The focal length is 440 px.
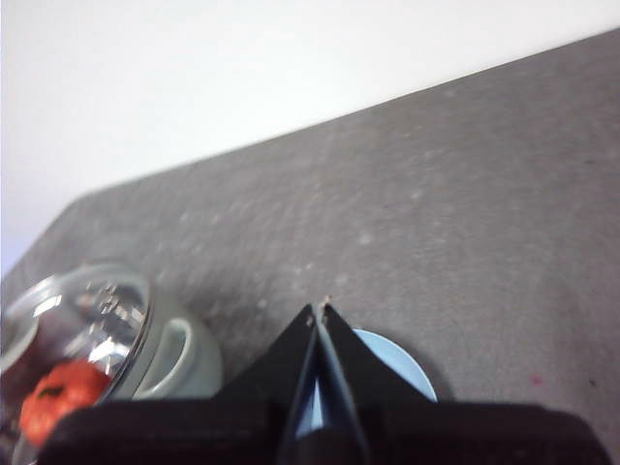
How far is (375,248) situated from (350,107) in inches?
14.29

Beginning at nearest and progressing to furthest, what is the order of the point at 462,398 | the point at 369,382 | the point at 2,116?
1. the point at 369,382
2. the point at 462,398
3. the point at 2,116

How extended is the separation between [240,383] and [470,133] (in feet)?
1.85

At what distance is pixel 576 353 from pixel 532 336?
0.108 feet

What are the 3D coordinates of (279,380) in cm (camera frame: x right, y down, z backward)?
(-0.7, 2.9, -8.5)

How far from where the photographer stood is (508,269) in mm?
407

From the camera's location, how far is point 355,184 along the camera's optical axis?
60.6 cm

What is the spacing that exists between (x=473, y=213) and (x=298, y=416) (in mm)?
425

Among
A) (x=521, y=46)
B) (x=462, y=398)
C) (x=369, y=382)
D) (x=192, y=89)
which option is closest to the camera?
(x=369, y=382)

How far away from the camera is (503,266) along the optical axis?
41.1cm

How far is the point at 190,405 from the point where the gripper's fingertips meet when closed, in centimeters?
7.9

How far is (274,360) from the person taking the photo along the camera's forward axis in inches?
3.65

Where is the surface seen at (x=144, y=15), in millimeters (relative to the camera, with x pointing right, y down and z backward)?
(-283, -352, -717)

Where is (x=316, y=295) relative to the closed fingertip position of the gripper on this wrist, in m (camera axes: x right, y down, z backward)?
(-0.002, 0.046, -0.350)

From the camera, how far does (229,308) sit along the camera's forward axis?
0.53 metres

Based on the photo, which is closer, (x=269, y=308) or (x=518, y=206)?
(x=518, y=206)

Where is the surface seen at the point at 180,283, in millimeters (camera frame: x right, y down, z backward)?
(-190, 72, -605)

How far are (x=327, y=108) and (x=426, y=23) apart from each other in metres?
0.21

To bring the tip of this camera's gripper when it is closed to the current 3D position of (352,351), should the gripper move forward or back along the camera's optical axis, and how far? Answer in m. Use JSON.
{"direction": "back", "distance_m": 0.036}

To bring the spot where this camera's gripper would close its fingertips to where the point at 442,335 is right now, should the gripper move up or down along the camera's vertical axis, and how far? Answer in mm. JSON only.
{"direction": "down", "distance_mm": 67}

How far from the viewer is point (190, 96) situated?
2.648ft

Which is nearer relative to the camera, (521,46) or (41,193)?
(521,46)

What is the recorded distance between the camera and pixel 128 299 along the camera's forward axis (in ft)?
1.41

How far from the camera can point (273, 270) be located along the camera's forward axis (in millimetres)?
544

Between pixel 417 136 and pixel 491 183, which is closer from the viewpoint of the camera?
pixel 491 183

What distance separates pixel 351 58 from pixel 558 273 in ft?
1.58

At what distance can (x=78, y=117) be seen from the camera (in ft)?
2.89
